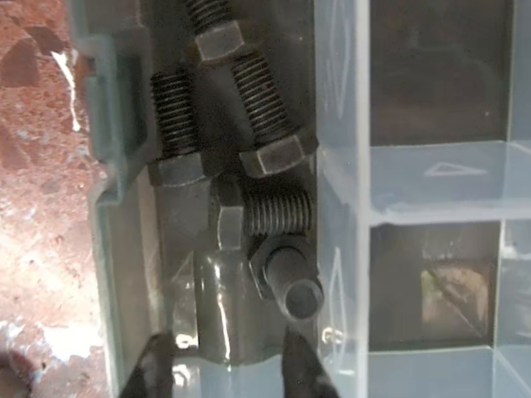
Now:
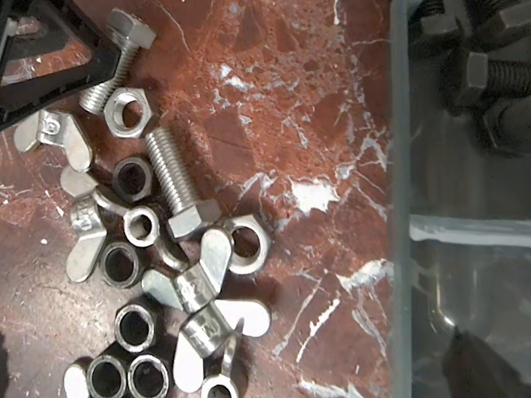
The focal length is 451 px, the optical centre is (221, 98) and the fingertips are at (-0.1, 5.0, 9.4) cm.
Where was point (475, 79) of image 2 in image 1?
[227, 240]
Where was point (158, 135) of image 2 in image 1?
out of view
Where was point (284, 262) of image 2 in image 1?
out of view
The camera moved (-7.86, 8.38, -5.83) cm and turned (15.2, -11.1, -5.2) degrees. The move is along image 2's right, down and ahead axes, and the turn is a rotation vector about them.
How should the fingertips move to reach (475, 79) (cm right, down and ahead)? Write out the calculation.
In image 1: (227, 240)
Lens distortion: small
Corrected for the turn = (227, 240) rotated by (-15.2, 11.1, 5.2) degrees = (302, 397)
Disparity in y = 397 - 79 = 318 px
Pixels from centre = 397 - 98 = 299 px
Depth = (focal length * move down - pixels from centre * move ahead) / disparity = (451 * 8.38 - 299 * (-5.83)) / 318 = (3779.38 - (-1743.17)) / 318 = 5522.55 / 318 = 17.4 cm
Right of the camera = (x - centre x) * depth / focal length = (475 - 221) * 17.4 / 451 = 9.8 cm
Down from the camera = (y - centre y) * depth / focal length = (79 - 98) * 17.4 / 451 = -0.7 cm
Offset = (right, down, depth) - fingertips = (9.8, -0.7, 17.4) - (-0.1, 5.0, 9.4) = (9.9, -5.7, 8.0) cm
Would the fingertips close on that exact spot? no
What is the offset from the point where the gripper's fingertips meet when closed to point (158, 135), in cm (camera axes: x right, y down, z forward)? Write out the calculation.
In image 1: out of view, so can't triangulate
Depth by eye ~ 21.7 cm
Right of the camera = (x - centre x) * depth / focal length = (158 - 221) * 21.7 / 451 = -3.0 cm
Down from the camera = (y - centre y) * depth / focal length = (135 - 98) * 21.7 / 451 = 1.8 cm
Offset = (right, down, depth) - fingertips = (-3.0, 1.8, 21.7) - (-0.1, 5.0, 9.4) = (-2.9, -3.2, 12.3) cm
Would the fingertips close on that exact spot? no
